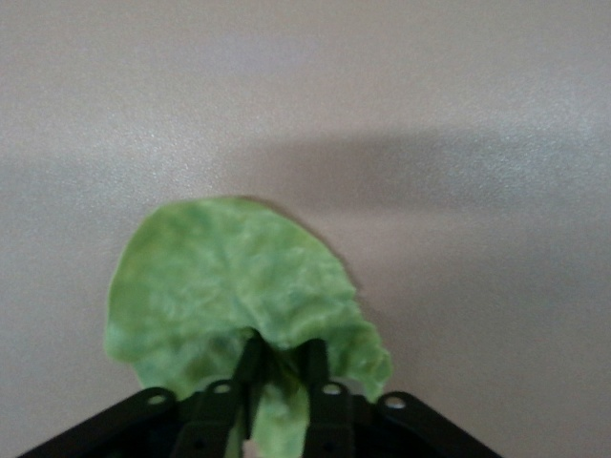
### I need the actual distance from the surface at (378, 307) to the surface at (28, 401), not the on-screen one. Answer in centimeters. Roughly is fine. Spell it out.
sixteen centimetres

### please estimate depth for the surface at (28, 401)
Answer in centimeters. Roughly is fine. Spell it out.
sixteen centimetres

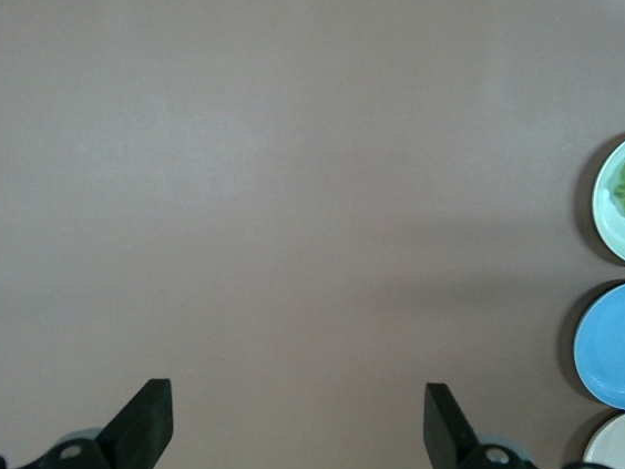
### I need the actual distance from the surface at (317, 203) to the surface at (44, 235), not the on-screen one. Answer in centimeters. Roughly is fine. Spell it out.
thirty-nine centimetres

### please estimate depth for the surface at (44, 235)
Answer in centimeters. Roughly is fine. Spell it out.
sixty-two centimetres

